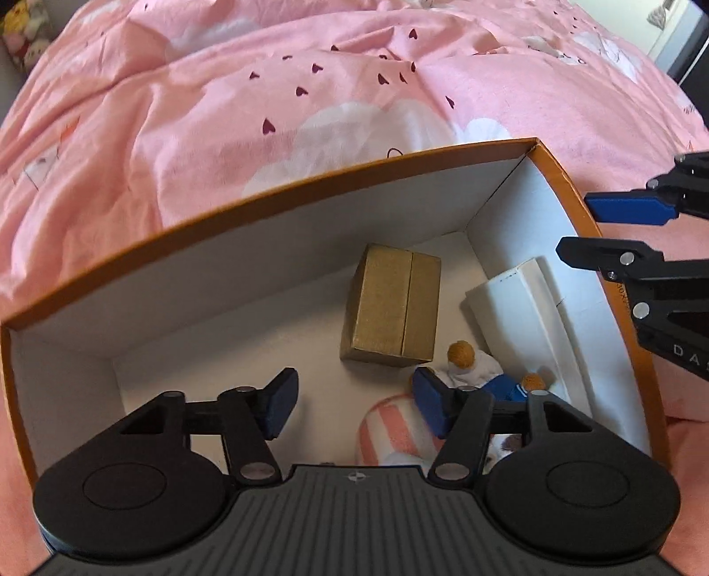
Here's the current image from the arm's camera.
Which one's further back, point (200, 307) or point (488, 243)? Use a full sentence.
Out of point (200, 307) and point (488, 243), the one further from the camera is point (488, 243).

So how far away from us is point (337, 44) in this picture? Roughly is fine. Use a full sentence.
The distance from the camera to point (337, 44) is 299 millimetres.

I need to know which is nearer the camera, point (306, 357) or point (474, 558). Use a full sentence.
Between point (306, 357) and point (474, 558), the lens is nearest to point (474, 558).

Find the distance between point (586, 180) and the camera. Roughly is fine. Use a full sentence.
The distance between the lens and point (586, 180) is 189 millimetres.

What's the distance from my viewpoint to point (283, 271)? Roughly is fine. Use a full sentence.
The distance from the camera to point (283, 271) is 191 millimetres.

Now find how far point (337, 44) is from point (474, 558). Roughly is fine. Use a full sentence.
In the real scene, point (474, 558) and point (337, 44) are separated by 424 millimetres, point to point.

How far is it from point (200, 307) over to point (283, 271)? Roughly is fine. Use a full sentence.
The 3D distance between point (200, 307) and point (283, 271) comes to 56 millimetres.

